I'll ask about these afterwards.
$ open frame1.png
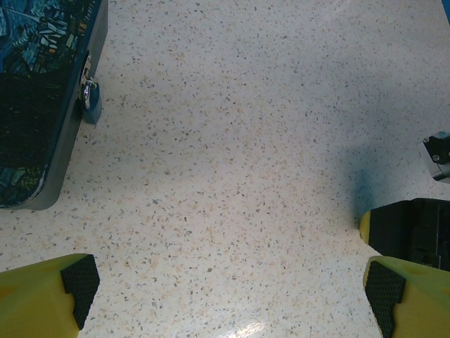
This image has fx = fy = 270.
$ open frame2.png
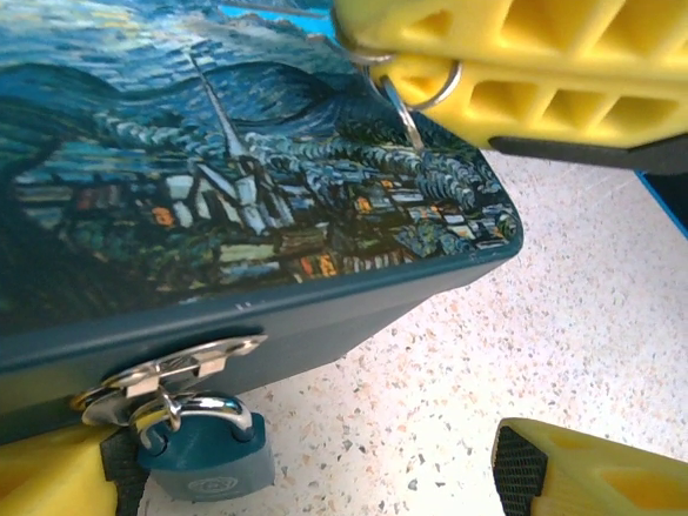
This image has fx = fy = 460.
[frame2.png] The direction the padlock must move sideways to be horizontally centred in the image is right.
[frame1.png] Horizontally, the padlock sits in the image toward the left.
